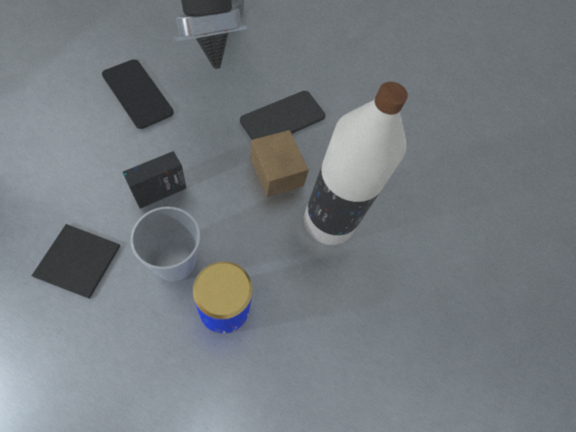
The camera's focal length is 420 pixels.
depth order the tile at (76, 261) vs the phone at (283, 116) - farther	The phone
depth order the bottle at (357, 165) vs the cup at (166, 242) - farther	The cup
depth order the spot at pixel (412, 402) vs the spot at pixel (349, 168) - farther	The spot at pixel (412, 402)
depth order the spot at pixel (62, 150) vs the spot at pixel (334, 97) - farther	The spot at pixel (334, 97)
